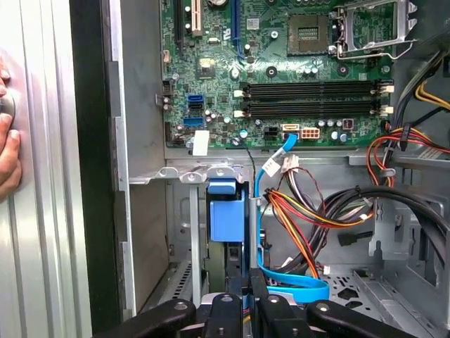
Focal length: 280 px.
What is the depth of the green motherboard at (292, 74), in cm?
30.1
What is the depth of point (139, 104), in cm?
25.5
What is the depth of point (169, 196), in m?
0.337
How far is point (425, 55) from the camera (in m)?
0.287
